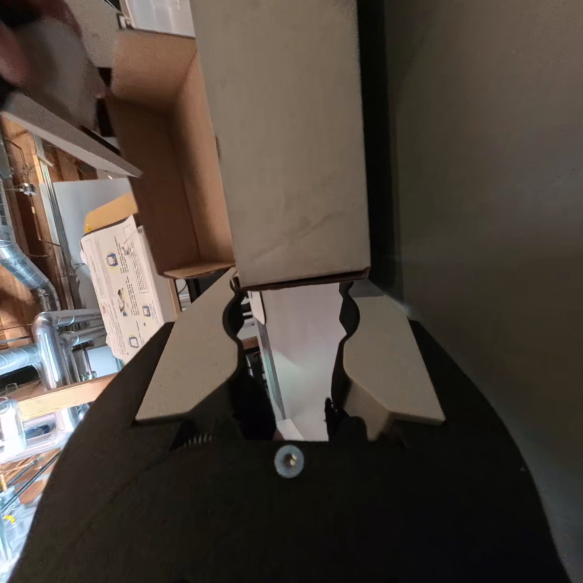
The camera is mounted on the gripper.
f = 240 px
Which is the closer of the two, the point at (21,327) or the point at (404,391)?
=> point at (404,391)
How far away does the point at (6,231) sit from the point where this was shot? (in cm) Digits only.
=> 248.2
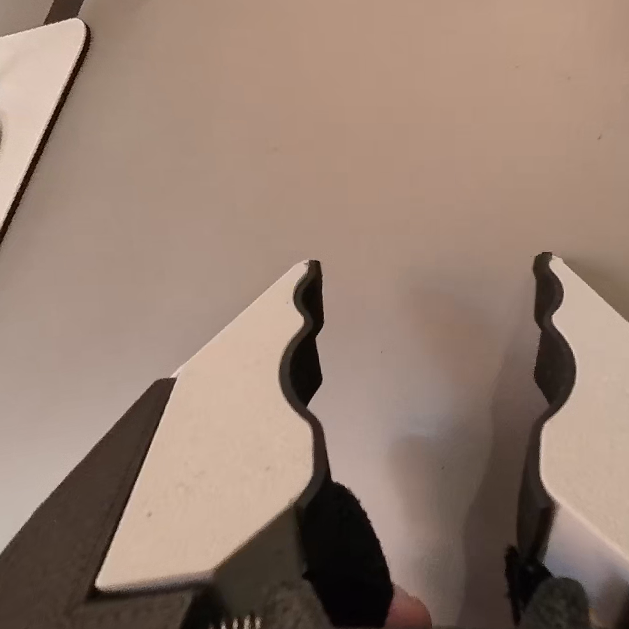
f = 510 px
How far away does the point at (503,276) sit from the point where this was shot? (in cm) Digits only.
=> 14.9
